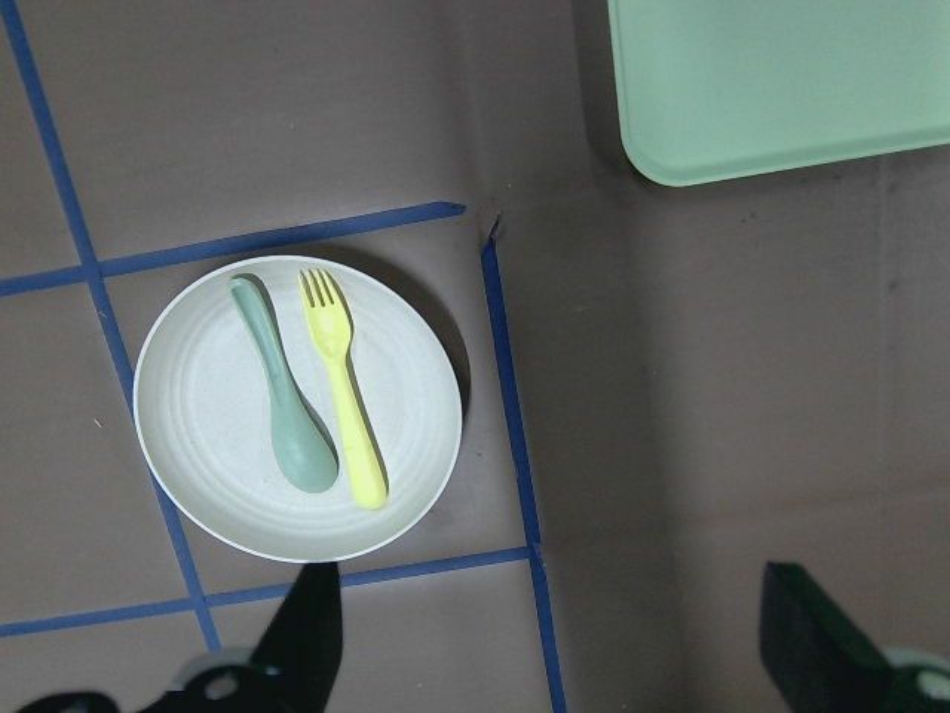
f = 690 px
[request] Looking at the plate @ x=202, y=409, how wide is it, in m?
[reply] Looks like 0.198 metres.
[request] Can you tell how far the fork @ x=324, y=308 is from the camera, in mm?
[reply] Around 416 millimetres.
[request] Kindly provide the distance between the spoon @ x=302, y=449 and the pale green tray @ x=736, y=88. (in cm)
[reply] Just about 34.0 centimetres.
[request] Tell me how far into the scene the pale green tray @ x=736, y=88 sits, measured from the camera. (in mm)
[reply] Its depth is about 393 millimetres.
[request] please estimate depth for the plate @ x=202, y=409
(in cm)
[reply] Depth: 44.4 centimetres.
